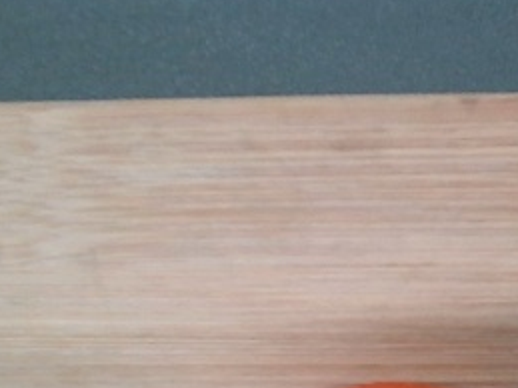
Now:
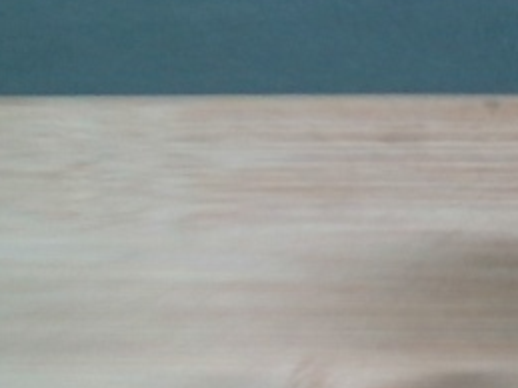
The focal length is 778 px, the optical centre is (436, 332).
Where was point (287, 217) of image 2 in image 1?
[214, 247]
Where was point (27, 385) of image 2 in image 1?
out of view
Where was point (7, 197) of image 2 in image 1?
out of view
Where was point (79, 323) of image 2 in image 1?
out of view
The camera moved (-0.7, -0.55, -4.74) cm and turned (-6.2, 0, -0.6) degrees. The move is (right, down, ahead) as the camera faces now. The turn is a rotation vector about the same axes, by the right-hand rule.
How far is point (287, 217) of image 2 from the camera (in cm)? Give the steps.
In image 1: (214, 247)
Lens distortion: small
Without the rotation = (214, 247) rotated by (6.2, 0, 0.6) degrees = (211, 158)
Parallax in x = 211 − 287 = -76 px
Pixels from centre = 211 − 436 = -225 px
Depth = (focal length × move right − pixels from centre × move ahead) ÷ parallax = (778 × (-0.7) − (-225) × (-4.74)) ÷ (-76) = (-544.6 − 1066.5) ÷ (-76) = -1611.1 ÷ (-76) = 21.2 cm
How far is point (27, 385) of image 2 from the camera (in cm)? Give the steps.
In image 1: out of view, so can't triangulate
Depth ≈ 23.4 cm
